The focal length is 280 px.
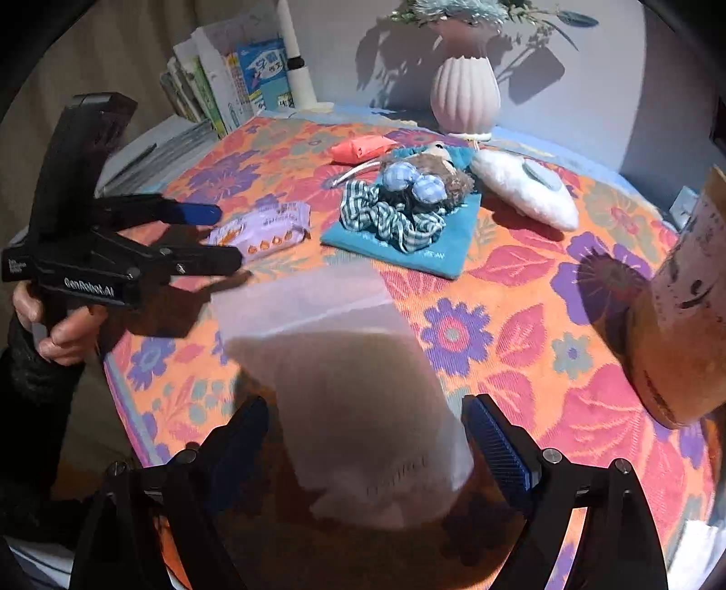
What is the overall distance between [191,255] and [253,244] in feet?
0.18

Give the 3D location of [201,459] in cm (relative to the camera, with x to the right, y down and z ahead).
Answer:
(-4.8, 4.0, 6.5)

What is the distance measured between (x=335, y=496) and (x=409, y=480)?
3.1 cm

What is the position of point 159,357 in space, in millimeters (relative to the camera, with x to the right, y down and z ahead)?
(-141, 24, 151)

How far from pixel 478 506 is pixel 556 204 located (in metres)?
0.18

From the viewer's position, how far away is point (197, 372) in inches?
5.56

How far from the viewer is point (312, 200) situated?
0.737ft

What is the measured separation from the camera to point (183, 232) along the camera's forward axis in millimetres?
237

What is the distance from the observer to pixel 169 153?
0.39m

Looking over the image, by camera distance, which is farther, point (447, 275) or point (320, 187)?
point (320, 187)

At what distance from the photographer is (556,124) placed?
0.27 m

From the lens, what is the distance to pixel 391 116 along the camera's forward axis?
380 mm

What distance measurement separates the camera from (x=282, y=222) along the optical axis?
0.18 m

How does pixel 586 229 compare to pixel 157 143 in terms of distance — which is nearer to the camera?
pixel 586 229

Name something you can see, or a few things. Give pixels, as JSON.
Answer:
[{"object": "translucent pouch", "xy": [358, 400]}]

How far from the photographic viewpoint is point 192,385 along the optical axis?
137mm

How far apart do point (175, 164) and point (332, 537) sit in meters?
0.64
